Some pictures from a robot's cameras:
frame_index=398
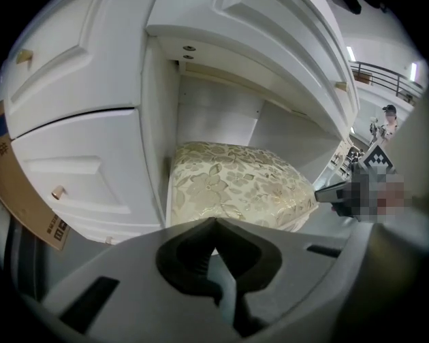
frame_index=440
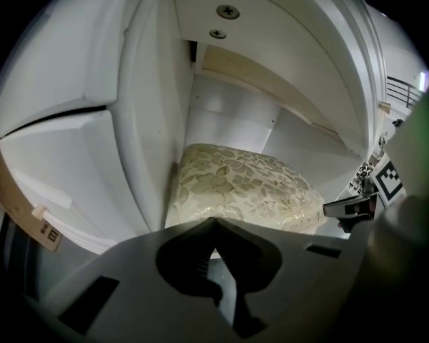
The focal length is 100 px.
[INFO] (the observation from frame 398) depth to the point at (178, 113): 570 millimetres
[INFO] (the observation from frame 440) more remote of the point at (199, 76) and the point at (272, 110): the point at (272, 110)
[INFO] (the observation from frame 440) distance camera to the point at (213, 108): 534 millimetres
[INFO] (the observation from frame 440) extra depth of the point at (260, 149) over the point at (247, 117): 166 millimetres
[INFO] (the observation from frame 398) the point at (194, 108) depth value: 573 millimetres
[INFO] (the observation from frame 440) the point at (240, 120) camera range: 596 millimetres
